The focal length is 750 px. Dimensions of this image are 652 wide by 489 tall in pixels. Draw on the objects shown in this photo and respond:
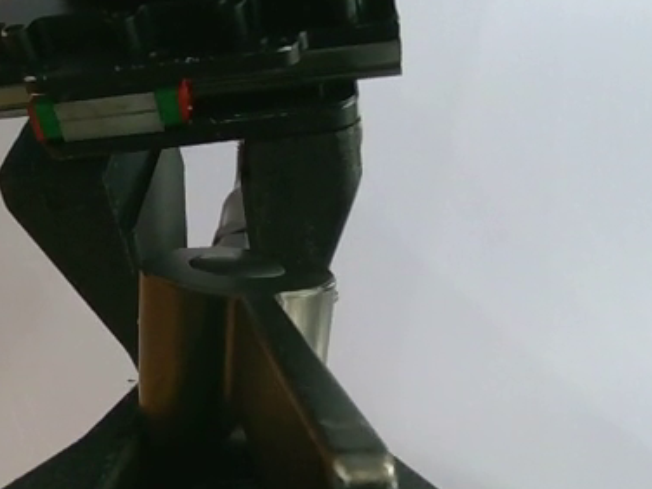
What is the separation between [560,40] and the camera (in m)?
0.841

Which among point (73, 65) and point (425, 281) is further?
point (425, 281)

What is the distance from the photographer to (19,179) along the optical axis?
143 mm

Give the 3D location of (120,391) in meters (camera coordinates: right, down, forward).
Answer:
(-0.207, 0.148, 0.730)

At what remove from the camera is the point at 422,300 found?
794 mm

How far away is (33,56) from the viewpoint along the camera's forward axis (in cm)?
13.6

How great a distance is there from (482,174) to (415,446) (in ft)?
0.975

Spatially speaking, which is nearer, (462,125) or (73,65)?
(73,65)

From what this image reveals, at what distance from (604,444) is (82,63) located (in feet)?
2.668

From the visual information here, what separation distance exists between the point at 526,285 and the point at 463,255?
0.077 m

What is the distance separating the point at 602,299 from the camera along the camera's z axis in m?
0.833

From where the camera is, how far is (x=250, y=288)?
101mm

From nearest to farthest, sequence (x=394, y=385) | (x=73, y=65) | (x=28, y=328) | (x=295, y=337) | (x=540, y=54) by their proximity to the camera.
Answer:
(x=295, y=337) → (x=73, y=65) → (x=28, y=328) → (x=394, y=385) → (x=540, y=54)

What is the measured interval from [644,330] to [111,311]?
0.791m

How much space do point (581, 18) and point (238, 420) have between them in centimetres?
84.0

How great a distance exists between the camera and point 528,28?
834 millimetres

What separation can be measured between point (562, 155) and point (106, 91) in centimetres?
76.2

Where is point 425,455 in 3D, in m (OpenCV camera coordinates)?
(0.105, 0.224, 0.785)

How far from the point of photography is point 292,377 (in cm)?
8.2

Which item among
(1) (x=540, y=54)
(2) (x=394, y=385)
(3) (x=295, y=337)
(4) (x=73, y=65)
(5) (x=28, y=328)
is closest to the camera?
(3) (x=295, y=337)

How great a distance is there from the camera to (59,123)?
0.445 feet

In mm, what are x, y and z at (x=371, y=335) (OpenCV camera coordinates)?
(47, 96, 781)

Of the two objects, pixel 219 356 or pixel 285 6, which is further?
pixel 285 6
